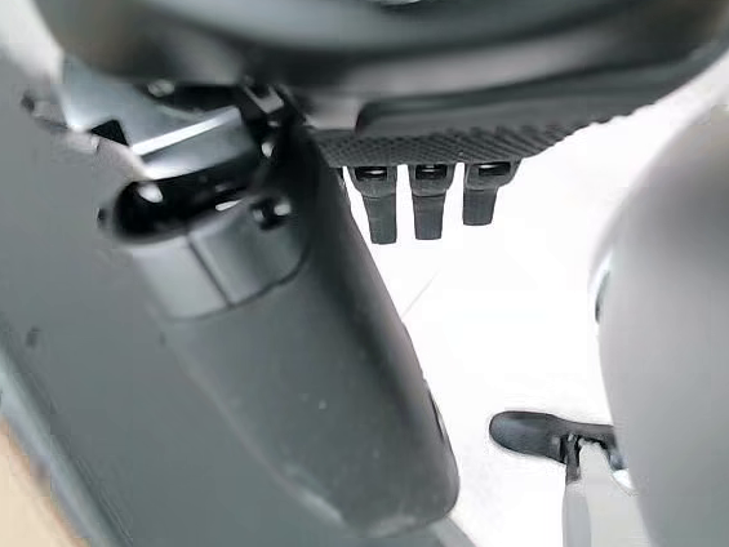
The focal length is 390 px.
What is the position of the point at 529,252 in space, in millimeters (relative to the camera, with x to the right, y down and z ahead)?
(241, -32, 562)

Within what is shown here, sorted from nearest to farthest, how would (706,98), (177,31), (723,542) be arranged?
1. (177,31)
2. (723,542)
3. (706,98)

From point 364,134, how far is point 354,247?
0.024 metres

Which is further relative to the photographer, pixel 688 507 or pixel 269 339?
pixel 688 507

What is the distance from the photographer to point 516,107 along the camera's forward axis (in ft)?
0.212

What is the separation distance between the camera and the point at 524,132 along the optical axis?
7.5 cm

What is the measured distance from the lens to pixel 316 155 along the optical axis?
6.4 centimetres

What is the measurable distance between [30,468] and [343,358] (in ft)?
1.320

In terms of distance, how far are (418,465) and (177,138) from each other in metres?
0.078

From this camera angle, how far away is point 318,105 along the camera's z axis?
6.2 centimetres

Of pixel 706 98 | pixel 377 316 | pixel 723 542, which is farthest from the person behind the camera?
pixel 706 98

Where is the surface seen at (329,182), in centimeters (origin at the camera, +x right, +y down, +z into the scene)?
(-0.6, -1.5, 6.5)

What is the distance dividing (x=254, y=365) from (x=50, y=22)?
54 millimetres

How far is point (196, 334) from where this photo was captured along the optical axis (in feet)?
0.210

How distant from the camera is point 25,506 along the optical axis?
30.4 cm

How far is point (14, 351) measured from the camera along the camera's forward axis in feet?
1.216

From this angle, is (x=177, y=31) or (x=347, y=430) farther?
(x=347, y=430)

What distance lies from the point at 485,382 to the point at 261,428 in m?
0.563

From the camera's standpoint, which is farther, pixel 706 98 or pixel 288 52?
pixel 706 98

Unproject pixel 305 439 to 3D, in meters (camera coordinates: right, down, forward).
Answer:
(-0.011, 0.031, 0.073)

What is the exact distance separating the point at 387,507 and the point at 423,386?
2.8cm

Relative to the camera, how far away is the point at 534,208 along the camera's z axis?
56.0 cm

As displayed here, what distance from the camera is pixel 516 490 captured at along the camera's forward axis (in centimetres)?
54.9
